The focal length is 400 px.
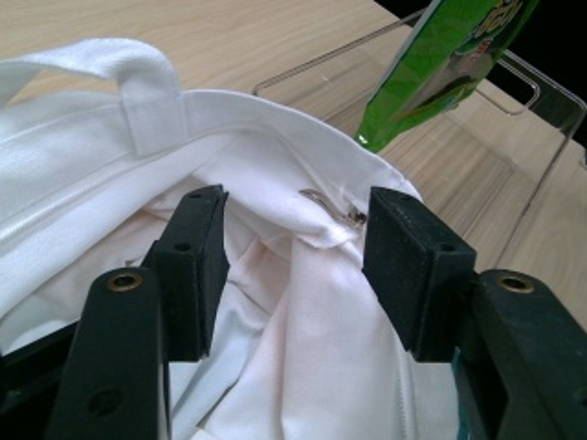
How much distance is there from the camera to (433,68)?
0.612 feet

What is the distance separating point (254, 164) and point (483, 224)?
229 millimetres

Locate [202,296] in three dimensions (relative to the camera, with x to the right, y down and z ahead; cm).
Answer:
(-1.9, 1.6, 8.0)

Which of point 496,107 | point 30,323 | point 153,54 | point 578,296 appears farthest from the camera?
point 496,107

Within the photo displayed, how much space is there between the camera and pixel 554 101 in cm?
35.3

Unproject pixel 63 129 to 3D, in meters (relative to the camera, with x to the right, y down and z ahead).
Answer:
(-0.088, -0.035, 0.146)

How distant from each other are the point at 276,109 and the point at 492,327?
12.2cm

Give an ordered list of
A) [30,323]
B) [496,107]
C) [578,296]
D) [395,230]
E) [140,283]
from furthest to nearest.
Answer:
[496,107] → [578,296] → [30,323] → [395,230] → [140,283]

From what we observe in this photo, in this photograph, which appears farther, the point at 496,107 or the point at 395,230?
the point at 496,107

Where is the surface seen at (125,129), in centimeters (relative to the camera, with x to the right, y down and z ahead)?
(-6.9, -3.7, 15.8)

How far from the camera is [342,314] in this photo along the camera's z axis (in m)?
0.18

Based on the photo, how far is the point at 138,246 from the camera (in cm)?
19.6

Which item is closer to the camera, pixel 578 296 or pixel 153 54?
pixel 153 54

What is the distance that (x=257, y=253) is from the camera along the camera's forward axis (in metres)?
0.22

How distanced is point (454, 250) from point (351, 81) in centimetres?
34.4

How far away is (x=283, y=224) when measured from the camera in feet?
0.61

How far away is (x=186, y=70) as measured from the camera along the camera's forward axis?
1.059 ft

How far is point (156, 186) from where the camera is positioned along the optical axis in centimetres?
17.8

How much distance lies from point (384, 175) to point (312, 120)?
0.04 m

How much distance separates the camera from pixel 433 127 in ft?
1.29

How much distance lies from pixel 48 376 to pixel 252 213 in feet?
0.48

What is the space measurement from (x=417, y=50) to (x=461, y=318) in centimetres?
14.1
